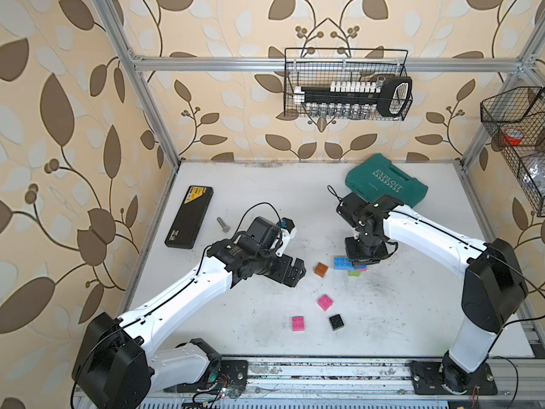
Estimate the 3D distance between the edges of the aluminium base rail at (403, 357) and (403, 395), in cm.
8.3
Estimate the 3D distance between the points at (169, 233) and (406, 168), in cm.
90.7
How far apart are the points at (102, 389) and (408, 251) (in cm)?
83.8
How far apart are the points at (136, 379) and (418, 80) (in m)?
1.037
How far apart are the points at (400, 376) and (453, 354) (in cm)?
18.6
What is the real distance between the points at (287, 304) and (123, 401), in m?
0.518
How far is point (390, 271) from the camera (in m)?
0.939
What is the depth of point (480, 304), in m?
0.477
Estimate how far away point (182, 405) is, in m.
0.729
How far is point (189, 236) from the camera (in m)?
0.991
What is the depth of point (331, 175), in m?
1.189
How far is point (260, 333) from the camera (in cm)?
82.7
